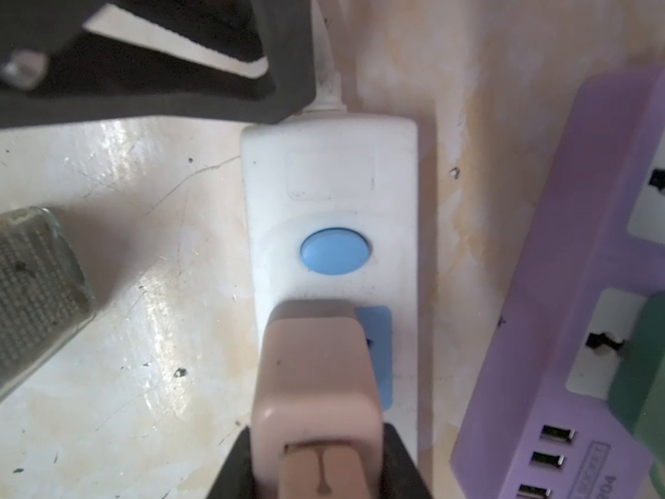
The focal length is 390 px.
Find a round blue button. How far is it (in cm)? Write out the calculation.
Location: (333, 251)
Endpoints: (299, 251), (371, 251)
Size in pixels = 371 - 299 = 72 px
Real size: about 2.0 cm
Distance from the camera = focal length * real size / size in pixels = 390 * 2.0 / 72 = 10.8 cm
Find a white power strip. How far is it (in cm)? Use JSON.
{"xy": [331, 177], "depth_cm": 10.8}
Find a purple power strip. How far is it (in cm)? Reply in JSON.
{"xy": [559, 255], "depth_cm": 13.0}
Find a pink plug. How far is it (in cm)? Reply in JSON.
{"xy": [319, 375], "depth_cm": 7.8}
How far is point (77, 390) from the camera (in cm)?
15.1
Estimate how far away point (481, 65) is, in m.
0.134
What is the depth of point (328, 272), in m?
0.112
